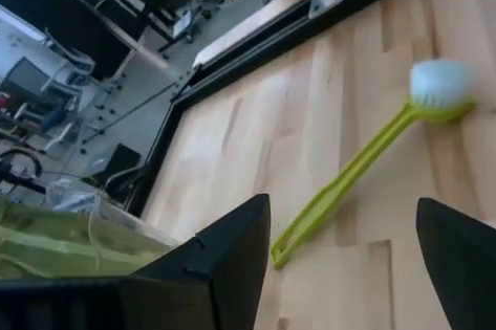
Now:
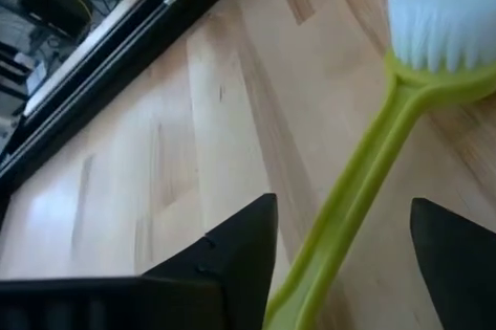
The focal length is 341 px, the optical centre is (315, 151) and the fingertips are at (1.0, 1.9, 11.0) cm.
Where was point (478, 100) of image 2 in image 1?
[444, 120]
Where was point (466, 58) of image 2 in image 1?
[435, 103]
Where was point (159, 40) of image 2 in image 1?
[299, 38]
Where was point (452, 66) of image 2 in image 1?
[429, 105]
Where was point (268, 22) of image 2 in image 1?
[367, 46]
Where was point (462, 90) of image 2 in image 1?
[432, 116]
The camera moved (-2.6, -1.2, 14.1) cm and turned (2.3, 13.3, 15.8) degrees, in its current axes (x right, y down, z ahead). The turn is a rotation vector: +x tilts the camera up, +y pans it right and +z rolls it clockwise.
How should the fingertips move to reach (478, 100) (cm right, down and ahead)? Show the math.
Match in image 1: (444, 120)
Lens distortion: small
Without the rotation = (444, 120) rotated by (-2.3, -13.3, -15.8) degrees = (350, 113)
Shift in x = 350 - 478 = -128 px
Pixels from centre = 350 - 315 = 35 px
Depth = (focal length * move right - pixels from centre * move ahead) / shift = (341 * (-2.6) - 35 * 14.1) / (-128) = (-886.6 - 493.5) / (-128) = -1380.1 / (-128) = 10.8 cm
Right of the camera = (x - centre x) * depth / focal length = (478 - 315) * 10.8 / 341 = 5.2 cm
Down from the camera = (y - centre y) * depth / focal length = (100 - 151) * 10.8 / 341 = -1.6 cm
From the fingertips = (right, down, depth) - fingertips = (5.2, -1.6, 10.8) - (1.0, 1.9, 11.0) = (4.2, -3.5, -0.2) cm
Would closing now pinch that exact spot? no
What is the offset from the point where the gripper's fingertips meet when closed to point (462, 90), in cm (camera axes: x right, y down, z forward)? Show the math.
Match in image 1: (432, 116)
Lens distortion: small
Without the rotation = (432, 116) rotated by (-2.3, -13.3, -15.8) degrees = (338, 113)
Shift in x = 338 - 462 = -124 px
Pixels from centre = 338 - 315 = 23 px
Depth = (focal length * move right - pixels from centre * move ahead) / shift = (341 * (-2.6) - 23 * 14.1) / (-124) = (-886.6 - 324.3) / (-124) = -1210.9 / (-124) = 9.8 cm
Right of the camera = (x - centre x) * depth / focal length = (462 - 315) * 9.8 / 341 = 4.2 cm
Down from the camera = (y - centre y) * depth / focal length = (90 - 151) * 9.8 / 341 = -1.8 cm
From the fingertips = (right, down, depth) - fingertips = (4.2, -1.8, 9.8) - (1.0, 1.9, 11.0) = (3.2, -3.7, -1.2) cm
Would closing now pinch that exact spot? no
